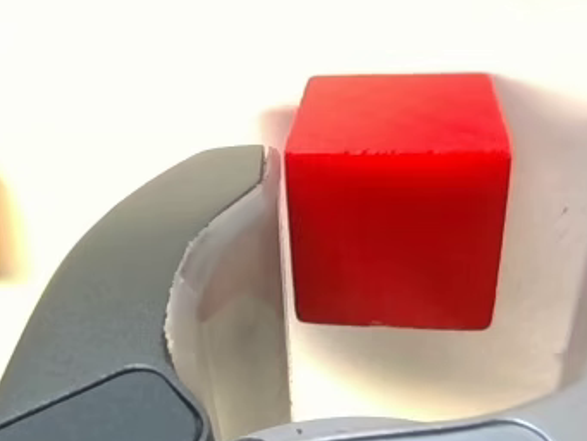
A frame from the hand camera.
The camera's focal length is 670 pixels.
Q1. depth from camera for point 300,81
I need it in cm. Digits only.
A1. 15.2

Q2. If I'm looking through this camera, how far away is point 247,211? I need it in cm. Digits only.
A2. 9.8

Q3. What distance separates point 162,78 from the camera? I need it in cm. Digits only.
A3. 15.7

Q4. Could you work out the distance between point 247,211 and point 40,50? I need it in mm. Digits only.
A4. 89

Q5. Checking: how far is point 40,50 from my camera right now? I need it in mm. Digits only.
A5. 157

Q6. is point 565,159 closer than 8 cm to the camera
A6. nope

